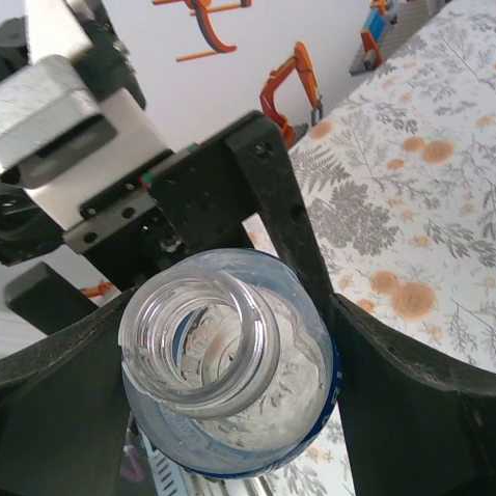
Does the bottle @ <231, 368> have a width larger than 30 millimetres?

Yes

